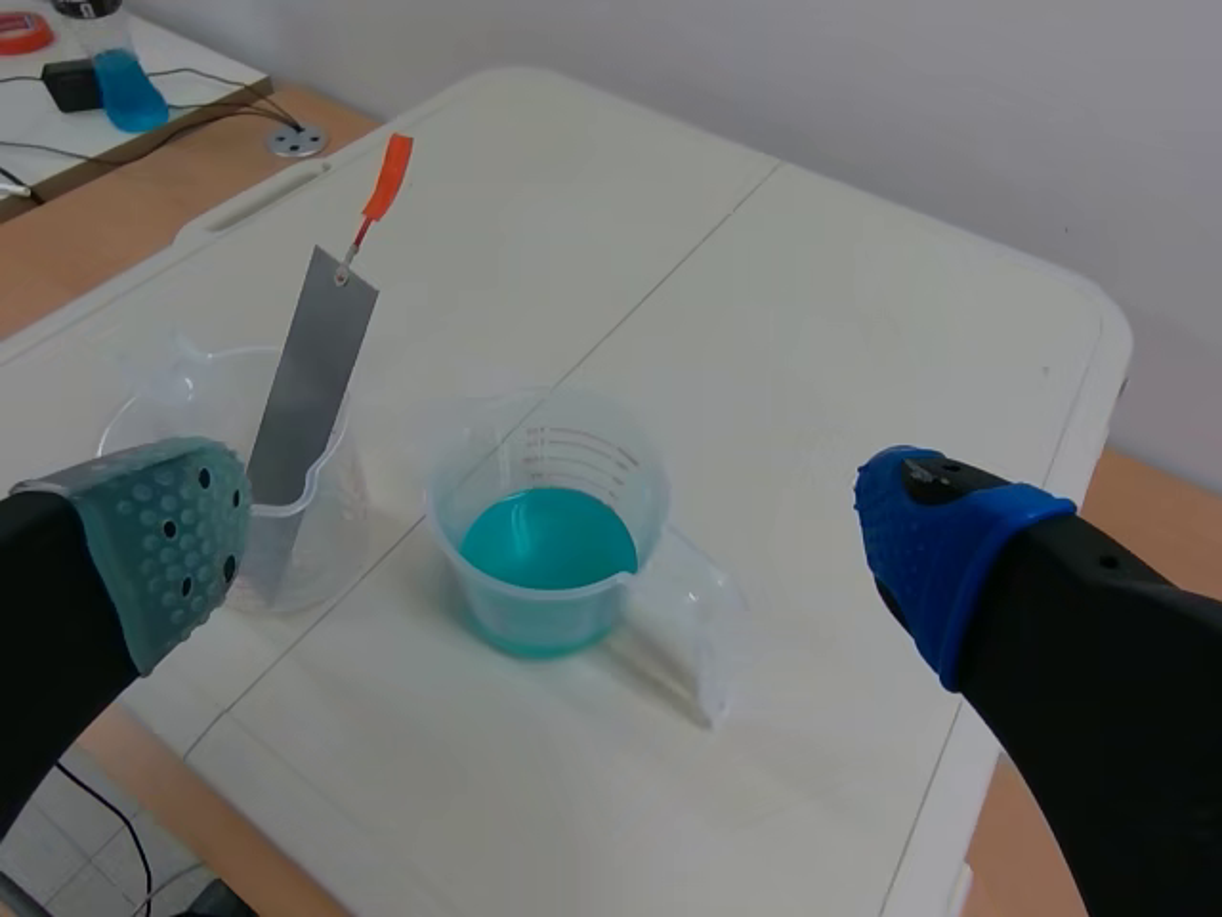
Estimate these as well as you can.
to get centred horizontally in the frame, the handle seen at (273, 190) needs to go right.
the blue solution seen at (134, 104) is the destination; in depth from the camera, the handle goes farther
